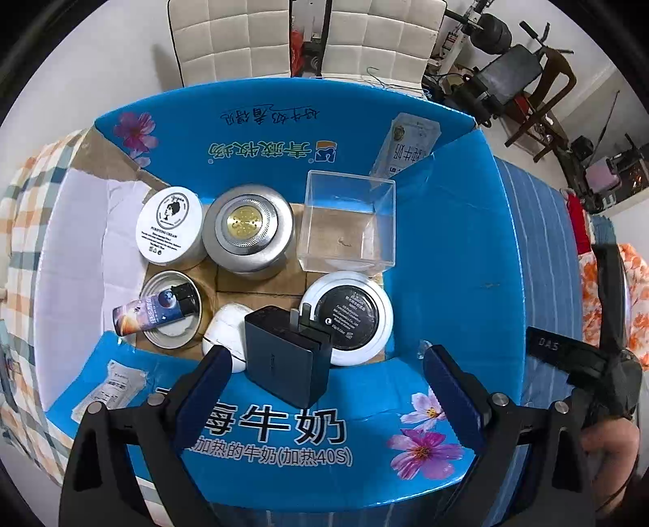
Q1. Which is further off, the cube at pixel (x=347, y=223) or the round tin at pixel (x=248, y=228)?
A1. The cube.

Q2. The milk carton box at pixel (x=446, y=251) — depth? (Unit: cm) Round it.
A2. Approx. 17 centimeters.

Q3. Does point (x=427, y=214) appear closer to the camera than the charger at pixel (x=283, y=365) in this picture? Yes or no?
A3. No.

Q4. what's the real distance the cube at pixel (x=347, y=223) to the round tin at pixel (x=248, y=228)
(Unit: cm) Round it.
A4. Approx. 10 centimeters.

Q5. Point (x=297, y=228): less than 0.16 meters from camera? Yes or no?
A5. No.

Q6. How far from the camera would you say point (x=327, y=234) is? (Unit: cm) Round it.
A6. Approx. 22 centimeters.

